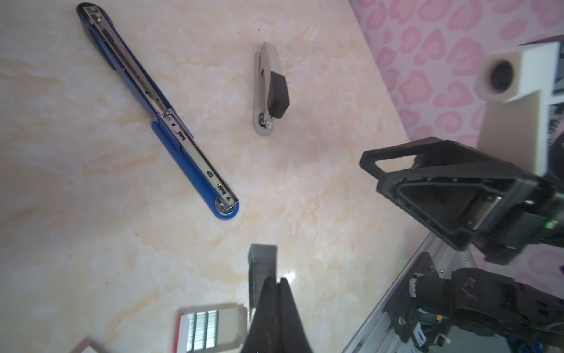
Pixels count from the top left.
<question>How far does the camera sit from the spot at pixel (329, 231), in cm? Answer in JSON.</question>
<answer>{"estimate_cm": 35.4}</answer>
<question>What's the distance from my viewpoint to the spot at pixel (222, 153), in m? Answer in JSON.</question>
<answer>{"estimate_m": 0.292}</answer>
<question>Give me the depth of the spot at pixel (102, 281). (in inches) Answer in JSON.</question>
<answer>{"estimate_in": 7.8}</answer>
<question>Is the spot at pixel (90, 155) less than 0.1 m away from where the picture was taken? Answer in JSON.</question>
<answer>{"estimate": false}</answer>
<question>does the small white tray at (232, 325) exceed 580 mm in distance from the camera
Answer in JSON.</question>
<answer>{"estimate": false}</answer>
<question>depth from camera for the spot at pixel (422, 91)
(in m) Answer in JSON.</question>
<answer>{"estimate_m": 0.577}</answer>
